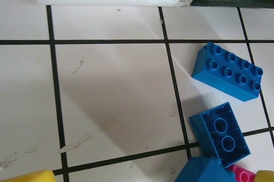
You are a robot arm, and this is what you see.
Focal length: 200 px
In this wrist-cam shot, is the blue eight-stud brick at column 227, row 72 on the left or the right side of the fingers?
Right
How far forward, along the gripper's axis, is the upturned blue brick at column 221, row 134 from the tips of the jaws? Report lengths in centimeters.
About 7.2 centimeters
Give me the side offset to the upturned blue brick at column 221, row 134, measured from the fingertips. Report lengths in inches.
Right by 2.2 inches
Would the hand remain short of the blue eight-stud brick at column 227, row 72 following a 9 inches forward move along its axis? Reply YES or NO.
NO
